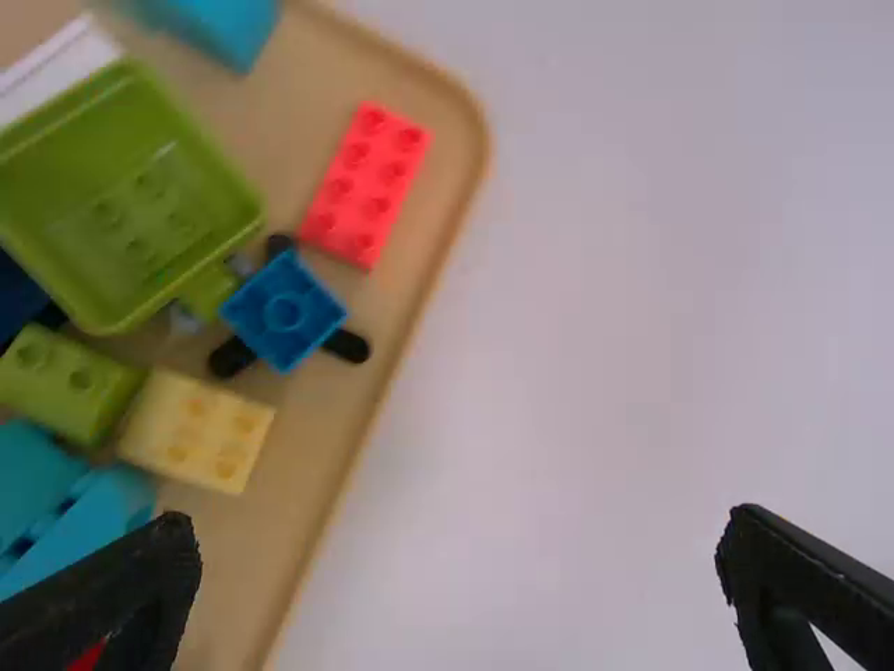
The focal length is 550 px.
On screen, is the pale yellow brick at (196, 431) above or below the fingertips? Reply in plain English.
In the camera image, the pale yellow brick at (196, 431) is above the fingertips.

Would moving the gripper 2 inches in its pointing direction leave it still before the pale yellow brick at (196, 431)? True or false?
true

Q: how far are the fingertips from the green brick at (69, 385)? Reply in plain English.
The separation between the fingertips and the green brick at (69, 385) measures 5.6 inches.

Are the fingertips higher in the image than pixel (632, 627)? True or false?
True.

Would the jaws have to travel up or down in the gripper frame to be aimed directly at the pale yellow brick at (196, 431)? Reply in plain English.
To aim directly at the pale yellow brick at (196, 431), the end effector must shift, in its own frame, down.

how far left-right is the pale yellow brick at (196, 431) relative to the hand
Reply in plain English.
The arm's lateral step to align the jaws with the pale yellow brick at (196, 431) is 3.5 inches to the left.

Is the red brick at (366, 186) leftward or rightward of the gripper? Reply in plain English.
To center on the red brick at (366, 186), the arm must translate left.

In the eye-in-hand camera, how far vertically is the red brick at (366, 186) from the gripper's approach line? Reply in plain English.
The vertical component of the red brick at (366, 186)'s offset from the gripper axis, in the wrist image, is 1.3 inches up.

